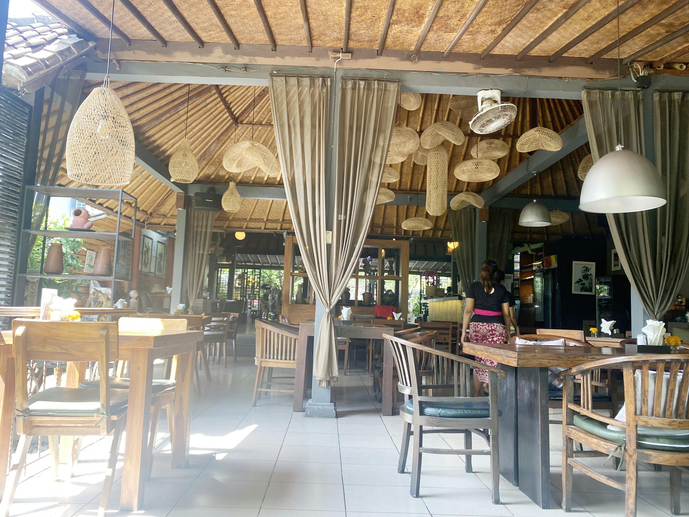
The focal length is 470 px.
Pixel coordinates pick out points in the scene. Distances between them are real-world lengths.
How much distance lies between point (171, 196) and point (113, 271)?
23.8ft

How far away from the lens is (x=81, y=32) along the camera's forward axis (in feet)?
15.6

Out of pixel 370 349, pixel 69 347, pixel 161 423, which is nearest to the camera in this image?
pixel 69 347

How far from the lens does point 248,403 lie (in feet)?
16.8

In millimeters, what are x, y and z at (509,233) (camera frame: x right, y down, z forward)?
(3613, -551, 10266)

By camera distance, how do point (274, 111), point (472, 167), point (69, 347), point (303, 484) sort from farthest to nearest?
point (472, 167), point (274, 111), point (303, 484), point (69, 347)

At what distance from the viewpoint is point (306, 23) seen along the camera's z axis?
452 centimetres

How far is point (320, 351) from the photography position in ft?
15.7

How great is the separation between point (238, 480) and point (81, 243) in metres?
8.52

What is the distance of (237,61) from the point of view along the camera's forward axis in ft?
16.6

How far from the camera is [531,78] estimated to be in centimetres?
520

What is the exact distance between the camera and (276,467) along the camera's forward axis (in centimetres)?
314

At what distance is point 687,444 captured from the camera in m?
2.19

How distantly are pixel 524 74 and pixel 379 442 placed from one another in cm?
409

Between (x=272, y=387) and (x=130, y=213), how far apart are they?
7555 mm

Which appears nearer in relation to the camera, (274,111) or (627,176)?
(627,176)

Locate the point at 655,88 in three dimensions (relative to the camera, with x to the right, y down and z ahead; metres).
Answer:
(3.41, -1.86, 5.14)

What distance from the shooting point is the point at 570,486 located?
2.60 metres

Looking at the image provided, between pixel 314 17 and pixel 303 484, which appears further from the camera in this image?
pixel 314 17

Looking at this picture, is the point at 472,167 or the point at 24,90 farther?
the point at 472,167

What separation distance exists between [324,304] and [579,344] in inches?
93.8

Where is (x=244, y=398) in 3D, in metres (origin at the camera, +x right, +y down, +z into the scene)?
(-1.14, 1.59, 5.34)

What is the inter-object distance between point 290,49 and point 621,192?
361 centimetres
